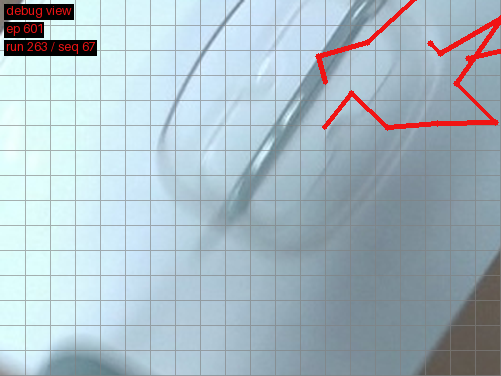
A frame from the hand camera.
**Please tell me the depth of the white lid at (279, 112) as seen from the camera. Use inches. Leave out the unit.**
12.4

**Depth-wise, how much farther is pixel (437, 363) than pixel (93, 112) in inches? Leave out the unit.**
8.5

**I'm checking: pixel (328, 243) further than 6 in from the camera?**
Yes.

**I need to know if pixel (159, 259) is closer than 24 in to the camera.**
Yes.

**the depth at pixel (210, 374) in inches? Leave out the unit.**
12.7

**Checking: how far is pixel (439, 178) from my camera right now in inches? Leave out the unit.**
13.0

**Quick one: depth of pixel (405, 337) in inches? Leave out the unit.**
13.3

